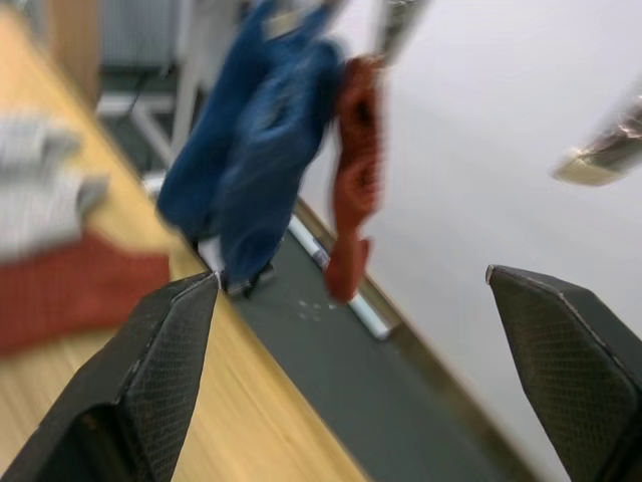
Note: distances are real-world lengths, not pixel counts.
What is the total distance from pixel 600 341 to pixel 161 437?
0.08 meters

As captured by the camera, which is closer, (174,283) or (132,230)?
(174,283)

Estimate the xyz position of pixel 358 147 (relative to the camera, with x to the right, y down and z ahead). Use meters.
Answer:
(0.020, -0.049, 0.208)

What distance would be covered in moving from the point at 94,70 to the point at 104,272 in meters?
0.29

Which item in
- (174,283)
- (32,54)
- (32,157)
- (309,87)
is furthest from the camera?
(32,54)

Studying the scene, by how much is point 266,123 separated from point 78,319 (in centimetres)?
16.5

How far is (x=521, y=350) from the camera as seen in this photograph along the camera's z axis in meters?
0.09

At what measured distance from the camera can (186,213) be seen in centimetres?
27.9

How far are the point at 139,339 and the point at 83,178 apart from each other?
0.28 m

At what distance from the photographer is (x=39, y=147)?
0.30 meters

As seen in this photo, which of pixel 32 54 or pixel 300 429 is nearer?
pixel 300 429

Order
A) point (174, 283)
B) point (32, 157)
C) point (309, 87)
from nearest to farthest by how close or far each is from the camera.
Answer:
point (174, 283) → point (309, 87) → point (32, 157)

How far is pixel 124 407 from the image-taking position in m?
0.06

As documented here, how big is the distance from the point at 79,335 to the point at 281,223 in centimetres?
14.3

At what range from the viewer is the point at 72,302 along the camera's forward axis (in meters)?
0.24

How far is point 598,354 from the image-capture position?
0.208ft

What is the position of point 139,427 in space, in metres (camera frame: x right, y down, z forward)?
(-0.028, 0.029, 0.060)

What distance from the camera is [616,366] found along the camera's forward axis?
0.197 feet

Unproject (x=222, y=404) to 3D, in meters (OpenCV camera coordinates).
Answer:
(-0.061, 0.102, 0.241)

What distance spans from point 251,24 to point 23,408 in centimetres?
23.6

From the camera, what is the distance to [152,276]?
0.27m

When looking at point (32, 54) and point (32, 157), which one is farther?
point (32, 54)

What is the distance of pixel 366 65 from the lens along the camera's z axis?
191mm
